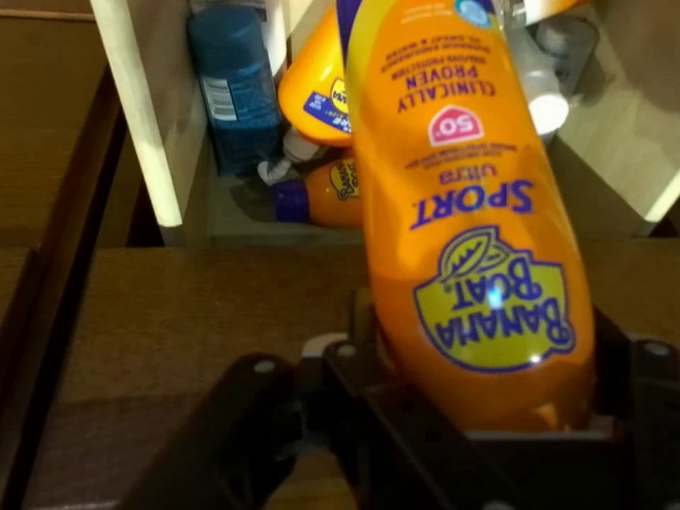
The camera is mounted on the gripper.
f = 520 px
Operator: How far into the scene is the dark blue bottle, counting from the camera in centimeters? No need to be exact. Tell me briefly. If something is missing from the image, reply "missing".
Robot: Estimated at 35 centimeters.
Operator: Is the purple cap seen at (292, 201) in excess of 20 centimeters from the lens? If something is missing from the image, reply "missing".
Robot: Yes
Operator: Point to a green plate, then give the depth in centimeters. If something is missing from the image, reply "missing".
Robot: missing
